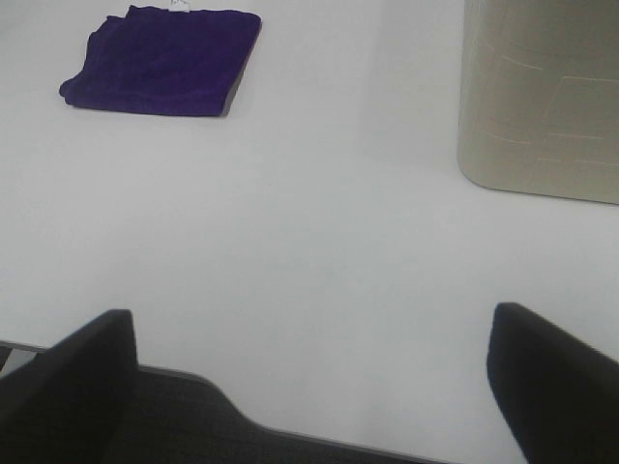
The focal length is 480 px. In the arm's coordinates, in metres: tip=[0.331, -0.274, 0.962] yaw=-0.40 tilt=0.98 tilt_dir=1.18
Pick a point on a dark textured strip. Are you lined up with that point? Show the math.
Dark textured strip: pixel (175, 425)
Going straight down, the gripper lands: below the image
Offset right in the image ≈ -0.088 m
Offset up in the image ≈ 0.030 m
Image right, in the arm's axes = (cos(yaw), sin(yaw)) = (cos(-0.40), sin(-0.40)) = (0.921, -0.389)
Image up, in the arm's axes = (-sin(yaw), cos(yaw)) = (0.389, 0.921)
Move = offset right * image right + offset up * image up = -0.088 * (0.921, -0.389) + 0.030 * (0.389, 0.921) = (-0.069, 0.062) m
Target = tip + move = (0.331, -0.274) + (-0.069, 0.062) = (0.262, -0.212) m
Distance to move = sqrt((-0.069)^2 + 0.062^2) = 0.093 m
Lined up (within 0.02 m)? 0.093 >= 0.02, so no
